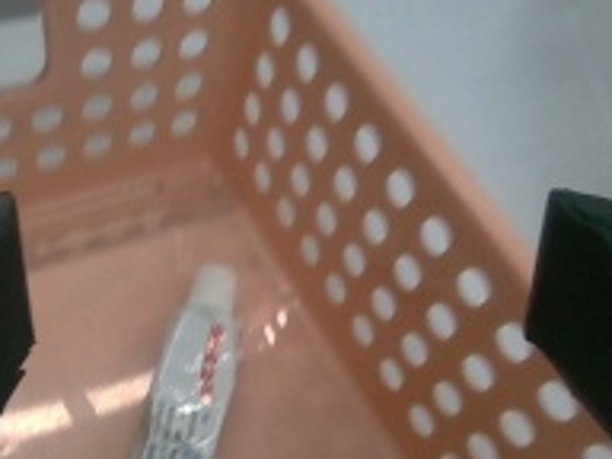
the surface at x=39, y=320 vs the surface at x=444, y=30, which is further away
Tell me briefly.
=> I think the surface at x=444, y=30.
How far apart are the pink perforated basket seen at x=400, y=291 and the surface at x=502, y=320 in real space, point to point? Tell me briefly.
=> ~3.2 cm
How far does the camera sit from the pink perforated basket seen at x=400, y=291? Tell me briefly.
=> About 18.1 cm.
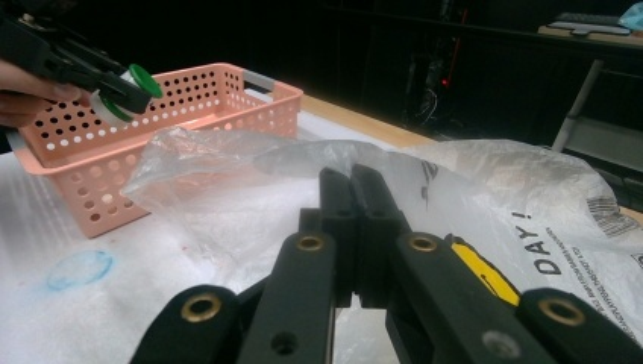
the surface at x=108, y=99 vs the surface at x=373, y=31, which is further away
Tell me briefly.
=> I think the surface at x=373, y=31.
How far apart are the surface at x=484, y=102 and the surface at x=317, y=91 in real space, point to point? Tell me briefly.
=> ~92.1 cm
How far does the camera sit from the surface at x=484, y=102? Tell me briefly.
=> About 176.7 cm.
